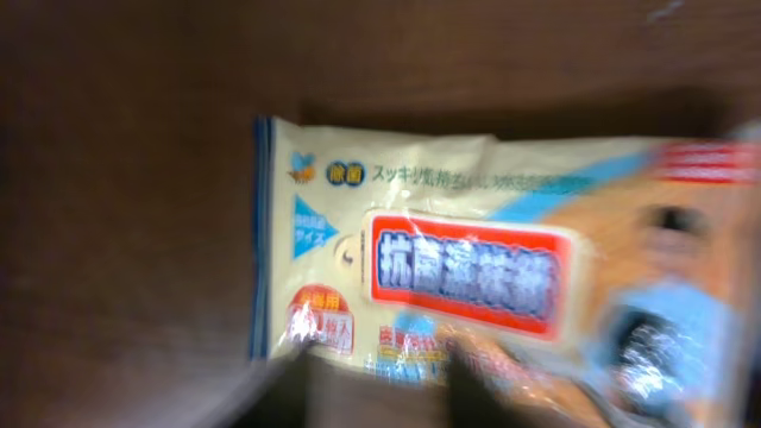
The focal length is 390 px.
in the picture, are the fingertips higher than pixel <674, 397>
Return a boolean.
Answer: True
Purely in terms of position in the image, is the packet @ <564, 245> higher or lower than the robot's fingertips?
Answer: Higher
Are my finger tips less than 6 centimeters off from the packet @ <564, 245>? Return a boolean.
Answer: False
